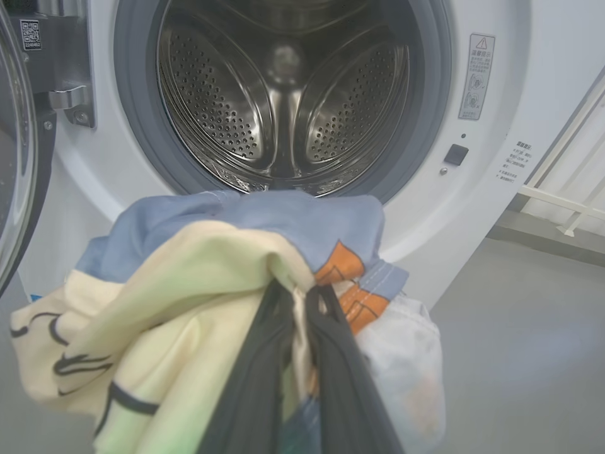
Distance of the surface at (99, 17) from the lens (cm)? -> 25.8 centimeters
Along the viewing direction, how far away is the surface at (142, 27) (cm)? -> 26.7 centimeters
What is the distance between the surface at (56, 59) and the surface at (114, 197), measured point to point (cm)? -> 15.4 centimeters
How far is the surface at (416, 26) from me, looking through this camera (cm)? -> 27.8 centimeters
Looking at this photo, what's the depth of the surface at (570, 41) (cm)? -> 27.2 centimeters
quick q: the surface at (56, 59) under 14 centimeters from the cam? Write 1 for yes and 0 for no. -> 0
